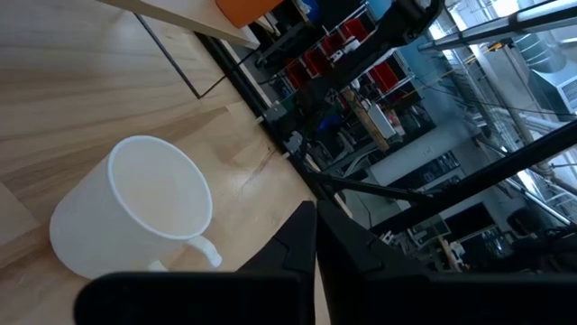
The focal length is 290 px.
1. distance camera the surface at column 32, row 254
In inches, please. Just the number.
7.9
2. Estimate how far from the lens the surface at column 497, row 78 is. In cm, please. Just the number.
348.1
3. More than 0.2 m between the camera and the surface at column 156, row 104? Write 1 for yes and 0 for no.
1
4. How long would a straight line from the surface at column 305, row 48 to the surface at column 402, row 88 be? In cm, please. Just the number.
138.7
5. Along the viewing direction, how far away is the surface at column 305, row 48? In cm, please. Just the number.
365.8
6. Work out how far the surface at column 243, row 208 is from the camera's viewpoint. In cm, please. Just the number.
45.2
